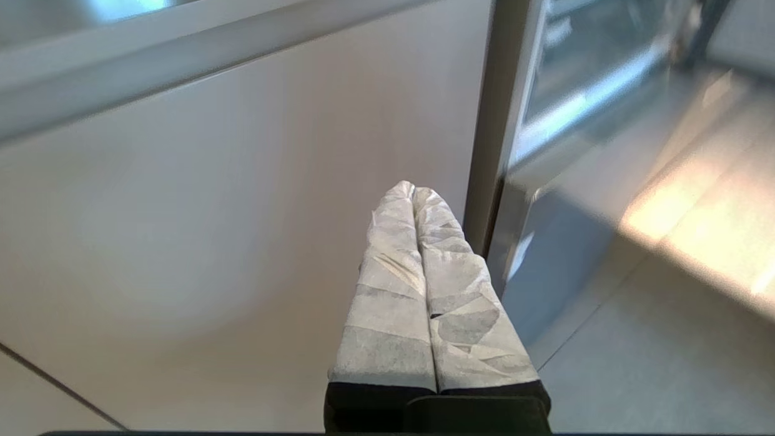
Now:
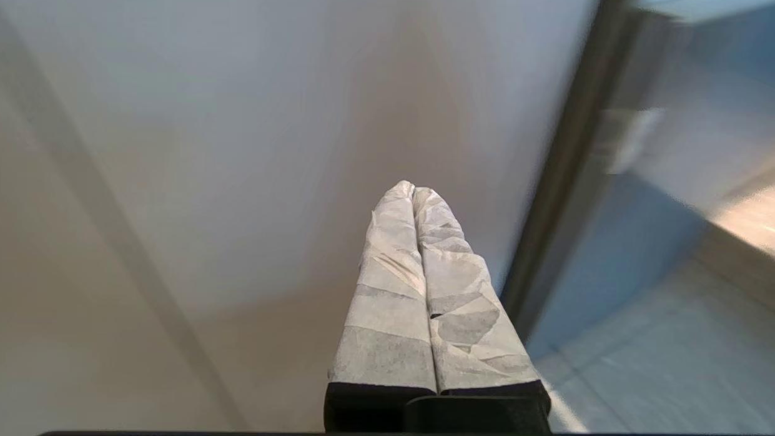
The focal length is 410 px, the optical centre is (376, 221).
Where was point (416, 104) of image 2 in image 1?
[348, 291]
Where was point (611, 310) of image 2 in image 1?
[541, 328]
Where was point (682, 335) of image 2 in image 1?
[599, 336]
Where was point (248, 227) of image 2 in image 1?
[241, 406]
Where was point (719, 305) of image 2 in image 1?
[625, 304]
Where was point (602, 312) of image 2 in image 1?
[533, 334]
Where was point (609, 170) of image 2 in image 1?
[503, 275]
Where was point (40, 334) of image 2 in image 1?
out of view
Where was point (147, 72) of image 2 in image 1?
[164, 370]
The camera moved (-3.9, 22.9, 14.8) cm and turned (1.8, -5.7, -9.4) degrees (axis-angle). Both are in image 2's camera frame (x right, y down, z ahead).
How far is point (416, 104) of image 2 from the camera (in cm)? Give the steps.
Same point in image 1: (348, 291)
Lens distortion: small
With the camera's turn undone = (348, 291) rotated by (-1.8, 5.7, 9.4) degrees = (376, 302)
Parallax in y = 302 - 104 = 198 px
Pixels from centre = 302 - 221 = 81 px
Depth = (focal length × move down - pixels from centre × move ahead) / parallax = (410 × 22.9 - 81 × 14.8) / 198 = (9389 - 1198.8) / 198 = 8190.2 / 198 = 41.4 cm
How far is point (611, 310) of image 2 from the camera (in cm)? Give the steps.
Same point in image 1: (541, 328)
Lens distortion: small
With the camera's turn undone = (541, 328) rotated by (-1.8, 5.7, 9.4) degrees = (570, 377)
Parallax in y = 377 - 310 = 67 px
Pixels from centre = 377 - 221 = 156 px
Depth = (focal length × move down - pixels from centre × move ahead) / parallax = (410 × 22.9 - 156 × 14.8) / 67 = (9389 - 2308.8) / 67 = 7080.2 / 67 = 105.7 cm
